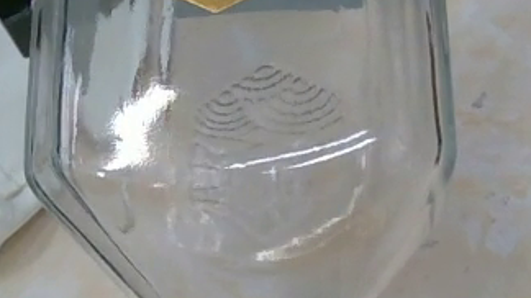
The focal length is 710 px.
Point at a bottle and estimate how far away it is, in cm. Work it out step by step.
Location: (240, 161)
Edges: (28, 128), (453, 128)
Span in the image = 453 - 28 = 425 px
Real span ~ 7.2 cm
Depth = focal length * real span / span in the image = 710 * 7.2 / 425 = 12.0 cm
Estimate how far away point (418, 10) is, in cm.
11.7
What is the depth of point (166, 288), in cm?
11.9
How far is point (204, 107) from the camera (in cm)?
11.4
